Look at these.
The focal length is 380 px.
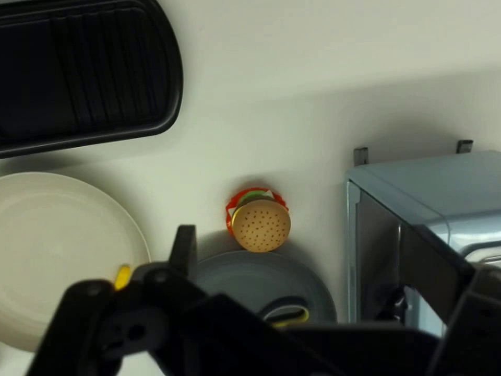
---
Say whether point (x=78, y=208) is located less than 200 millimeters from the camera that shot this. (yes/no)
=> No
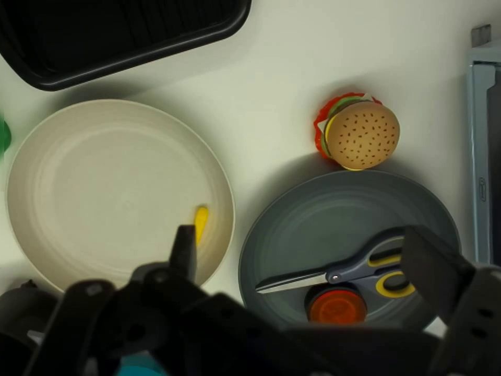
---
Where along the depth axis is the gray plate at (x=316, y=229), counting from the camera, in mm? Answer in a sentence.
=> Measured from the camera, the gray plate at (x=316, y=229) is 456 millimeters away.
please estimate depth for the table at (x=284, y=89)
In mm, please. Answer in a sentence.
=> Looking through the camera, the table at (x=284, y=89) is about 408 millimeters away.
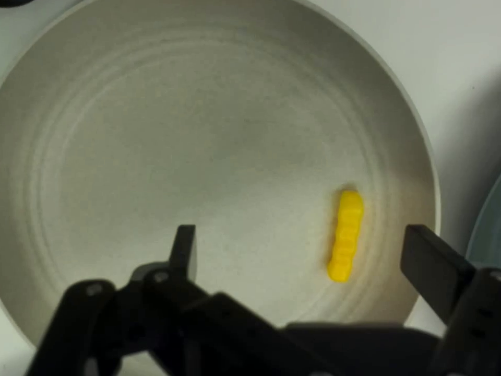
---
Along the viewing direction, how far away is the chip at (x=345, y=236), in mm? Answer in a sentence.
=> The estimated depth of the chip at (x=345, y=236) from the camera is 222 millimeters.
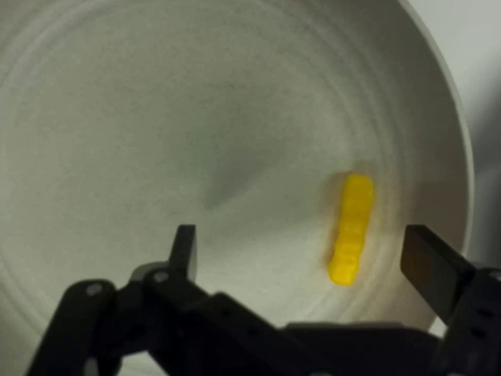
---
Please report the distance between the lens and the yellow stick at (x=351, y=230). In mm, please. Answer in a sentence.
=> From the viewpoint of this photo, the yellow stick at (x=351, y=230) is 181 millimeters away.
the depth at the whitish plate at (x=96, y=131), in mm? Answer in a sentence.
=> In this image, the depth of the whitish plate at (x=96, y=131) is roughly 185 millimeters.
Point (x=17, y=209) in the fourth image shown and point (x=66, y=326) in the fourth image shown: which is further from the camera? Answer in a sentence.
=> Of the pair point (x=17, y=209) in the fourth image shown and point (x=66, y=326) in the fourth image shown, the one farther out is point (x=17, y=209) in the fourth image shown.
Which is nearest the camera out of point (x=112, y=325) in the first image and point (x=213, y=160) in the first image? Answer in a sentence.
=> In the comparison between point (x=112, y=325) in the first image and point (x=213, y=160) in the first image, the closer to the camera is point (x=112, y=325) in the first image.
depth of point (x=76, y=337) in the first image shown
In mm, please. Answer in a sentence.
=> Along the camera's viewing axis, point (x=76, y=337) in the first image shown is 88 millimeters out.
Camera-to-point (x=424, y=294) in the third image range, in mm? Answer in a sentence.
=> The camera sees point (x=424, y=294) in the third image at a depth of 147 millimeters.
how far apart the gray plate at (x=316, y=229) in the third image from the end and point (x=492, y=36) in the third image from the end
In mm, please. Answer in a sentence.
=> The real-world distance between the gray plate at (x=316, y=229) in the third image from the end and point (x=492, y=36) in the third image from the end is approximately 264 millimeters.
